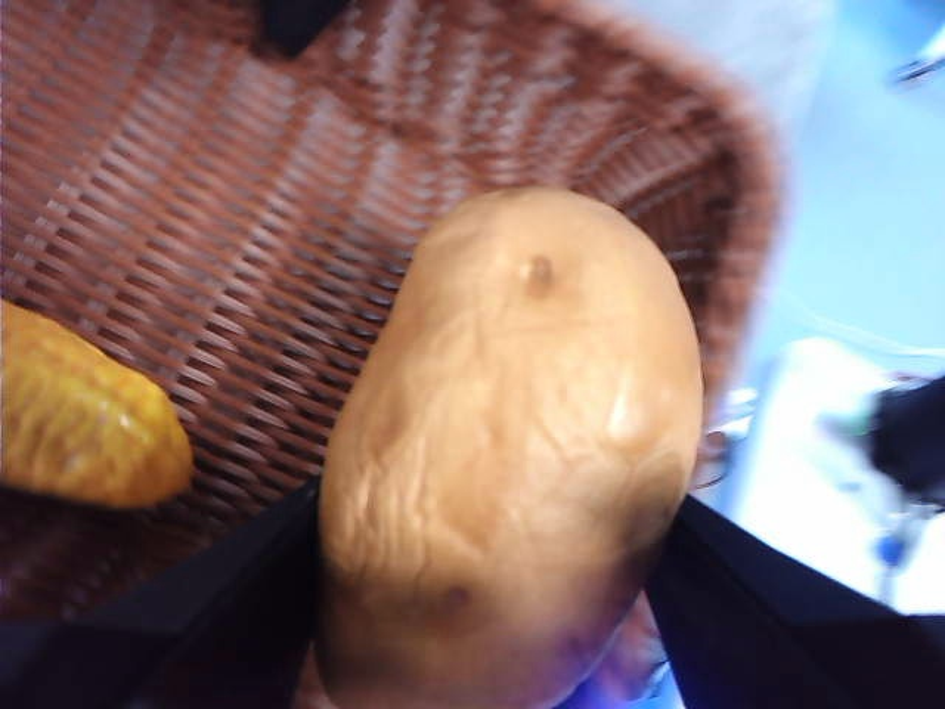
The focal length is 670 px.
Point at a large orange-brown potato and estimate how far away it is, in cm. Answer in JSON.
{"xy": [517, 443], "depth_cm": 8.3}
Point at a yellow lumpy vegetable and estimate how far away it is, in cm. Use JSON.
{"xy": [81, 429], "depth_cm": 19.3}
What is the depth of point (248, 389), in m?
0.211
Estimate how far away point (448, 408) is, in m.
0.085
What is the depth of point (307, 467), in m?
0.210
